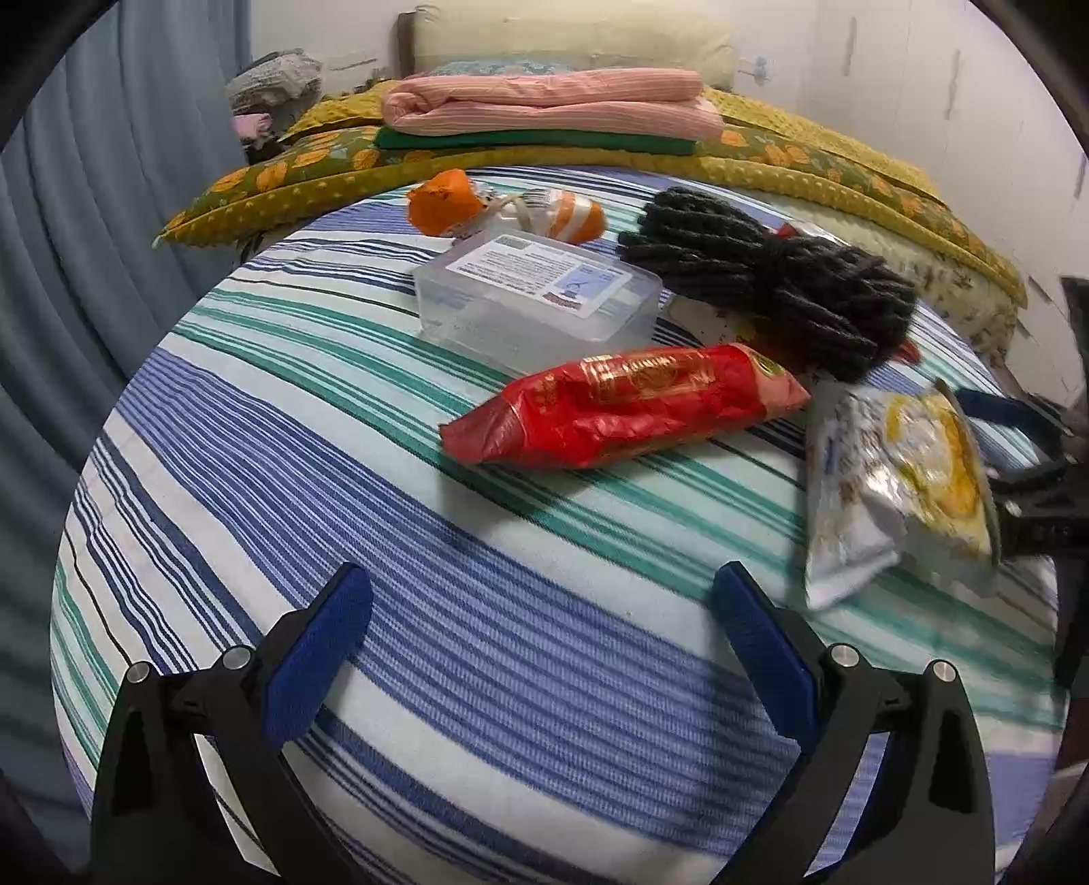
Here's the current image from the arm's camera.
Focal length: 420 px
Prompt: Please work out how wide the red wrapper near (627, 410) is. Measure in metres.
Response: Somewhere near 0.032 metres.

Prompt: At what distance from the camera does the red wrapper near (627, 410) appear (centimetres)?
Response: 12.6 centimetres, roughly.

